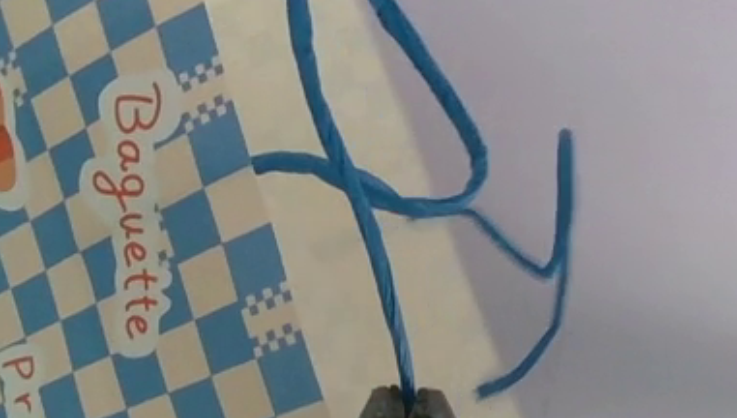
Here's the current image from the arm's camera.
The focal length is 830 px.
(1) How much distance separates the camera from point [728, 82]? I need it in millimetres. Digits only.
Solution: 271
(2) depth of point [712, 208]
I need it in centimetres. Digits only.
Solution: 26.9
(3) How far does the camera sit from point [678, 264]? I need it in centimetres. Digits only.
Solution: 27.0
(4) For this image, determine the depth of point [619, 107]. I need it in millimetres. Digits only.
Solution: 276
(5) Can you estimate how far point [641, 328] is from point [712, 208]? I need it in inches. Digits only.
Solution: 1.8
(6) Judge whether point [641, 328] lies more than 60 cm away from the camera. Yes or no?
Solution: no
